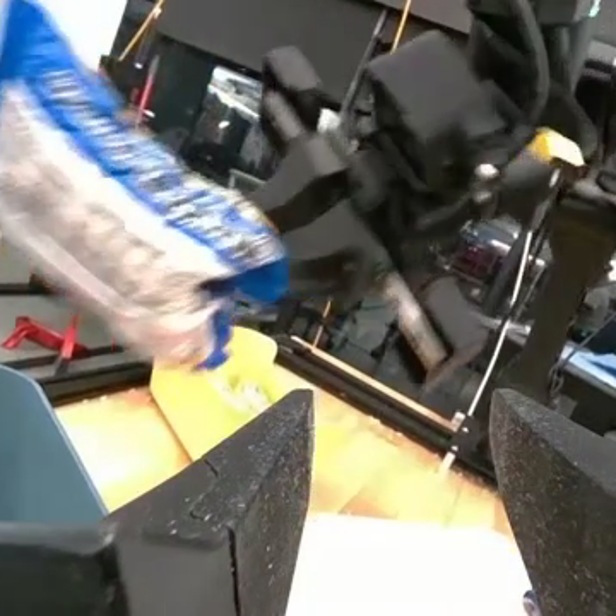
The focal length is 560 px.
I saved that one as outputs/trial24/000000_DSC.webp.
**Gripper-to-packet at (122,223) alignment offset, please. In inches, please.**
Left: 4 inches, up: 1 inch.

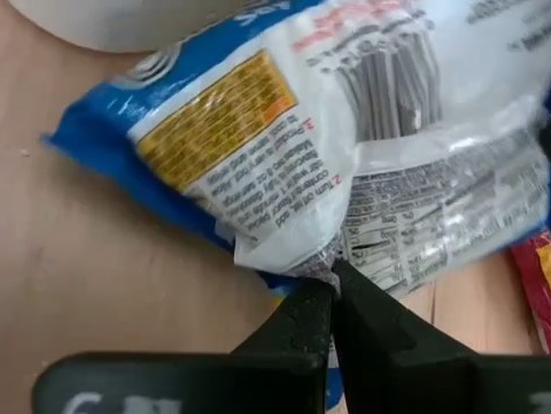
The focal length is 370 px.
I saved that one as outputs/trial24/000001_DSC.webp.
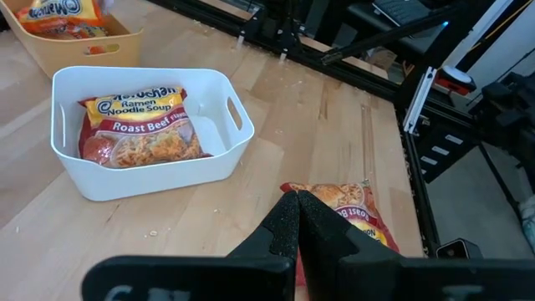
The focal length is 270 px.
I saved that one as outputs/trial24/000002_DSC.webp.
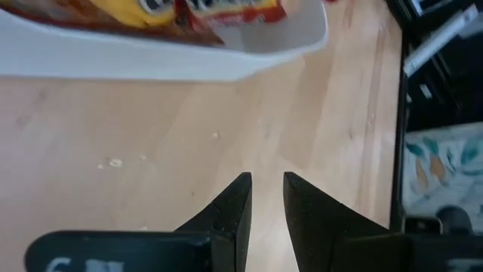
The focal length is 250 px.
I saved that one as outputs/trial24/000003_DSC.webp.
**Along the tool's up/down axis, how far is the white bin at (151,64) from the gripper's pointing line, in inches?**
Up: 2 inches.

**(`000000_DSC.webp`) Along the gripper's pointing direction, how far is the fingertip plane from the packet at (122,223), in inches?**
4 inches.

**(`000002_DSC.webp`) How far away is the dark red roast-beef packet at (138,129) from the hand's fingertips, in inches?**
10 inches.

